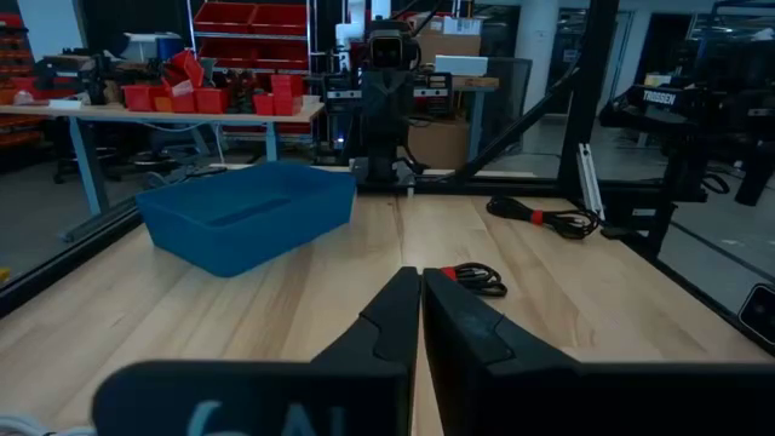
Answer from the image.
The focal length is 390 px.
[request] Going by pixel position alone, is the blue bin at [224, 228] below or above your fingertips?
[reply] Above
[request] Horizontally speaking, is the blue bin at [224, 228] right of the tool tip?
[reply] No
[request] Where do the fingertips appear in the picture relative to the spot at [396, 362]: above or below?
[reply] Above
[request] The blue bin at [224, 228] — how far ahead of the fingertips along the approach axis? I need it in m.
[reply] 0.308
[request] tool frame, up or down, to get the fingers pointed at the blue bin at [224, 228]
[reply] down
